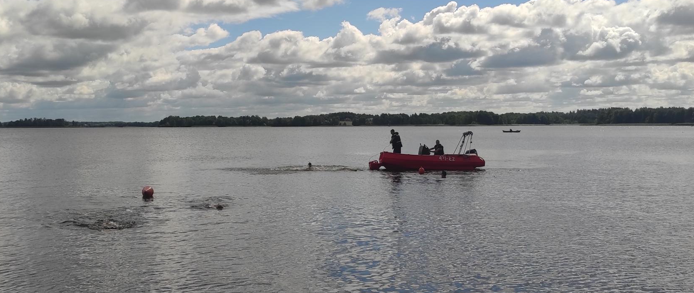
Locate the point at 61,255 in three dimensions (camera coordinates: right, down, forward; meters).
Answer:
(-8.40, 3.20, 17.36)

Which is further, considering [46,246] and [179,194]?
[179,194]

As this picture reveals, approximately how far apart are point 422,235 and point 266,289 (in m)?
7.83

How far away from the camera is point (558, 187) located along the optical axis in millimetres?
35945

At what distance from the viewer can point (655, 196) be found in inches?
1219

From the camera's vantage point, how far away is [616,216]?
24305mm

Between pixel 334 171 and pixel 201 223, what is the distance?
79.7 feet

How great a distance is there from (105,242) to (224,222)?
15.9 ft

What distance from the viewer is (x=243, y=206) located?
2749 centimetres

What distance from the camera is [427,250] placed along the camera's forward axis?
17993 millimetres

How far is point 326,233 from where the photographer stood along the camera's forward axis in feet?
67.5

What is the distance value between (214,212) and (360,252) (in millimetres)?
10028

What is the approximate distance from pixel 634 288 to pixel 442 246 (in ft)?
19.7

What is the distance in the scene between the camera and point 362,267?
15803 mm

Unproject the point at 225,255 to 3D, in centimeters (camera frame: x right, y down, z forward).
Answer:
(-358, 320, 1737)

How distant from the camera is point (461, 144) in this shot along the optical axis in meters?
49.4

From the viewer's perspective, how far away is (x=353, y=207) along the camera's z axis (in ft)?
88.7

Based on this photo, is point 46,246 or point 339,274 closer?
point 339,274

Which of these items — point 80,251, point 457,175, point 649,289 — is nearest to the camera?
point 649,289

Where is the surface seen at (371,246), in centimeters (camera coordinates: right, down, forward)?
(78, 313, 1846)

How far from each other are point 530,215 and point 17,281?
18.8m

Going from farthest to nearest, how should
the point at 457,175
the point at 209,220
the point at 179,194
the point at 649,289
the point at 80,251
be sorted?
the point at 457,175 > the point at 179,194 > the point at 209,220 > the point at 80,251 > the point at 649,289
